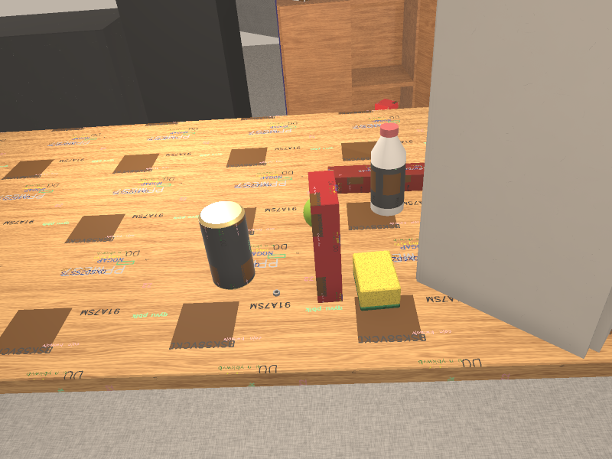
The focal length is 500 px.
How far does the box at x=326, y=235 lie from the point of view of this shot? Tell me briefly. It's about 642 mm away.
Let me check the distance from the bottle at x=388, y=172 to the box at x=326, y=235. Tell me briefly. ~239 mm
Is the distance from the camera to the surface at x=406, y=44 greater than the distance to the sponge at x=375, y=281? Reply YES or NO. YES.
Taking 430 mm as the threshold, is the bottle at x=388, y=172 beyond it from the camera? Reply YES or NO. YES.
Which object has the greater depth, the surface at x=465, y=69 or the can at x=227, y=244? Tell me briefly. the can at x=227, y=244
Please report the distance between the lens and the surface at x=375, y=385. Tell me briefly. About 1585 mm.
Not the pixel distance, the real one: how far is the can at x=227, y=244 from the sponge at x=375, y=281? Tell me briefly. About 213 mm.
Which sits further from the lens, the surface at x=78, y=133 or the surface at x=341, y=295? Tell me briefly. The surface at x=78, y=133 is more distant.
